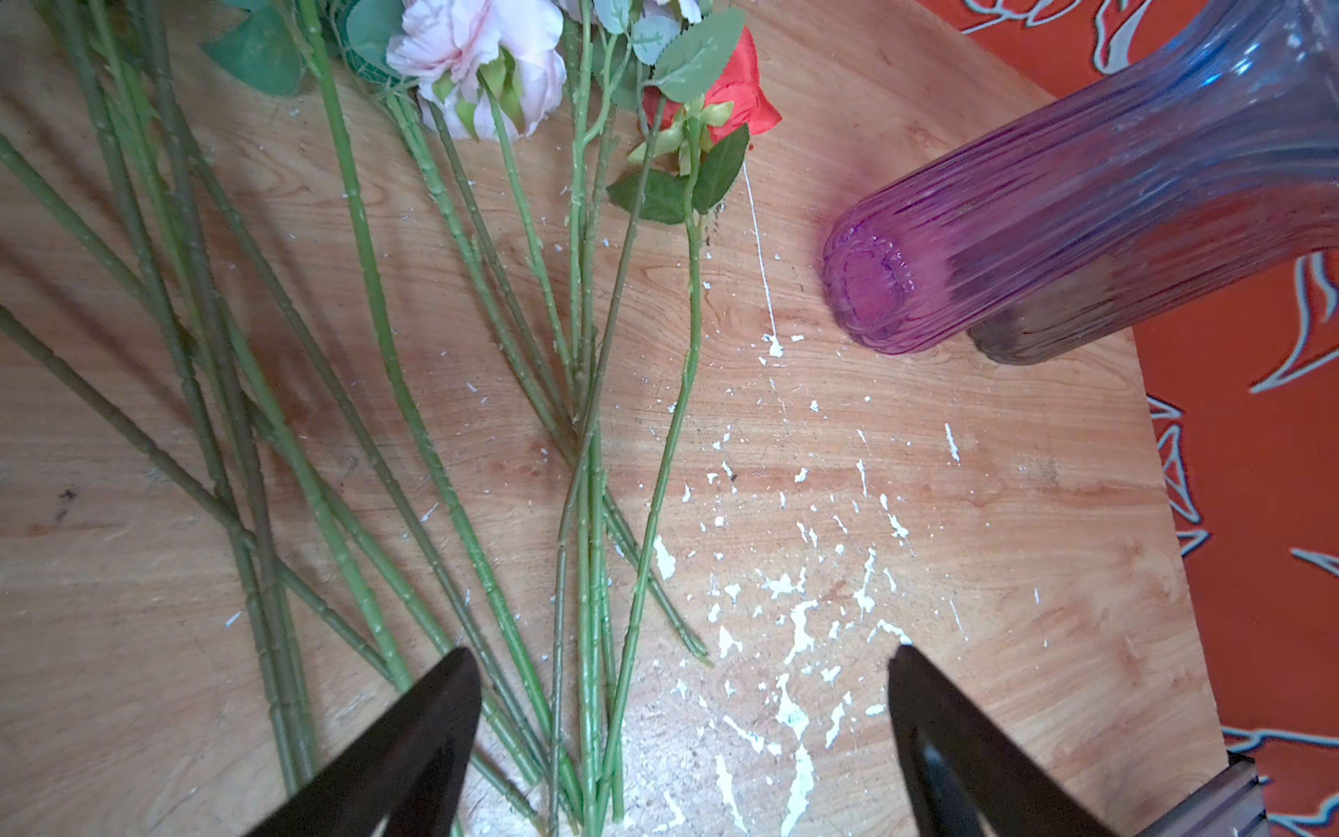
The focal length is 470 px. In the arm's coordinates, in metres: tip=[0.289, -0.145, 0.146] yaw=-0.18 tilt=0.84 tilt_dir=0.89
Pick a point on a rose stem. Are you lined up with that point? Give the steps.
Rose stem: pixel (690, 126)
Spot straight below the gripper: (537, 593)
Error right in the picture ≈ 0.058 m
Error up in the picture ≈ 0.227 m
Picture right, in the arm's axes = (cos(yaw), sin(yaw)) = (cos(-0.18), sin(-0.18)) = (0.984, -0.179)
Picture up, in the arm's axes = (-sin(yaw), cos(yaw)) = (0.179, 0.984)
Move = error right × picture right + error up × picture up = 0.058 × (0.984, -0.179) + 0.227 × (0.179, 0.984) = (0.098, 0.213) m
New position = tip + move = (0.289, -0.145) + (0.098, 0.213) = (0.387, 0.068) m
Length of the move = √(0.098² + 0.213²) = 0.234 m
Lined up (within 0.02 m)? 0.234 ≥ 0.02, so no
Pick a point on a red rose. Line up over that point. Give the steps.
Red rose: pixel (736, 88)
Spot straight below the gripper: (537, 593)
Error right in the picture ≈ 0.079 m
Error up in the picture ≈ 0.247 m
Picture right, in the arm's axes = (cos(yaw), sin(yaw)) = (cos(-0.18), sin(-0.18)) = (0.984, -0.179)
Picture up, in the arm's axes = (-sin(yaw), cos(yaw)) = (0.179, 0.984)
Move = error right × picture right + error up × picture up = 0.079 × (0.984, -0.179) + 0.247 × (0.179, 0.984) = (0.122, 0.229) m
New position = tip + move = (0.289, -0.145) + (0.122, 0.229) = (0.411, 0.084) m
Length of the move = √(0.122² + 0.229²) = 0.259 m
Already lined up (within 0.02 m)? 0.259 ≥ 0.02, so no
